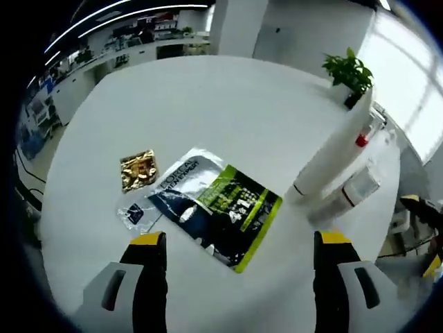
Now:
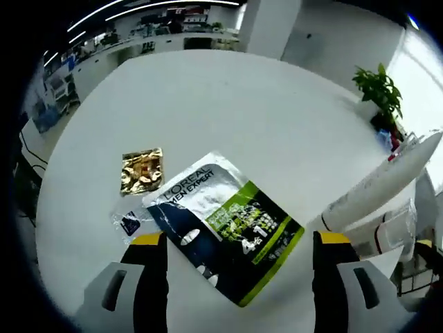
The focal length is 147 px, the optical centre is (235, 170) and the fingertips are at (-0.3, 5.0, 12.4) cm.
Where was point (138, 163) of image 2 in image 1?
[135, 164]
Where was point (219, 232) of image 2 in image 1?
[209, 207]
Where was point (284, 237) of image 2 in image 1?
[265, 206]
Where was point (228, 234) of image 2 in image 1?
[217, 208]
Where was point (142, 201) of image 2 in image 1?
[142, 193]
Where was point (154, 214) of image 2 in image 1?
[154, 202]
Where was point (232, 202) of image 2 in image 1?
[217, 183]
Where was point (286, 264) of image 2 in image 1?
[271, 230]
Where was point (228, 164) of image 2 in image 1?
[210, 154]
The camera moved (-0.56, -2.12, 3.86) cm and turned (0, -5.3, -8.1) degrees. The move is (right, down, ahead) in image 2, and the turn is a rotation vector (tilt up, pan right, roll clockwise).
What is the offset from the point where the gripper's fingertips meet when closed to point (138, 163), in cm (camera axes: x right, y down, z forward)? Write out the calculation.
Same point in image 1: (135, 164)
Lens distortion: too large to triangulate
Depth by eye ≈ 16.8 cm
Right of the camera ≈ -13.2 cm
Down from the camera ≈ -1.0 cm
Offset = (right, down, depth) - fingertips = (-13.2, -1.0, 16.8) - (-0.3, 5.0, 12.4) = (-12.9, -6.0, 4.4) cm
Between the fingers? no
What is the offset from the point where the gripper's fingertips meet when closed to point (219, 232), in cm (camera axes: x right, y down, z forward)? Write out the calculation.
Same point in image 1: (209, 207)
Lens distortion: small
With the camera's turn undone = (209, 207) rotated by (0, 5.3, 8.1) degrees = (218, 203)
Disparity in y = 203 - 232 = -29 px
Pixels from centre = 203 - 170 = 33 px
Depth = (focal length × move down - pixels from centre × move ahead) / disparity = (147 × (-2.12) - 33 × 3.86) / (-29) = (-311.64 - 127.38) / (-29) = -439.02 / (-29) = 15.1 cm
Right of the camera ≈ -1.8 cm
Down from the camera ≈ 6.8 cm
Offset = (right, down, depth) - fingertips = (-1.8, 6.8, 15.1) - (-0.3, 5.0, 12.4) = (-1.5, 1.8, 2.7) cm
Between the fingers? no
